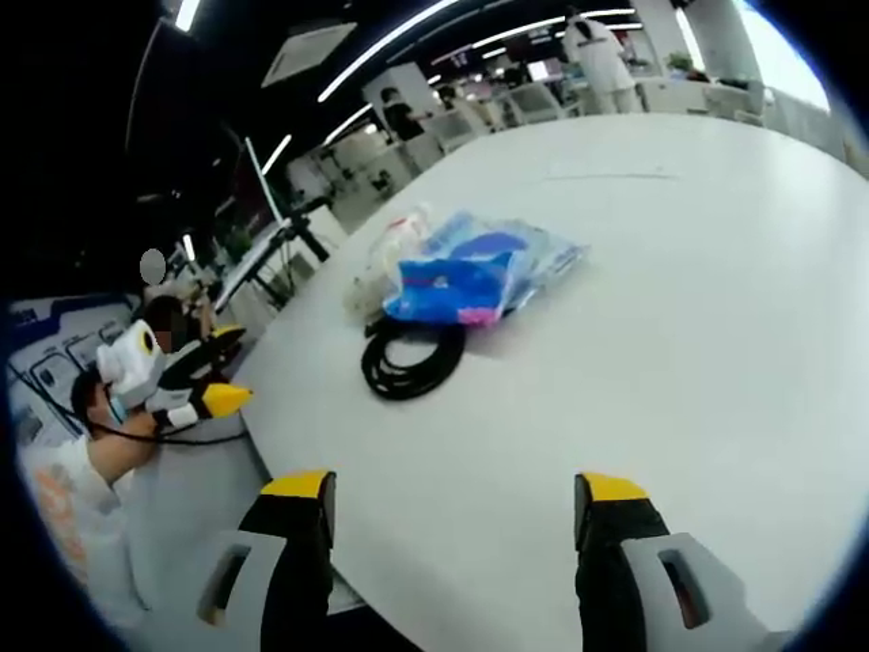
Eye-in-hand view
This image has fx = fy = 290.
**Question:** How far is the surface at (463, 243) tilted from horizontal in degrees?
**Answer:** 4

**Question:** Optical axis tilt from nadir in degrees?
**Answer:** 54

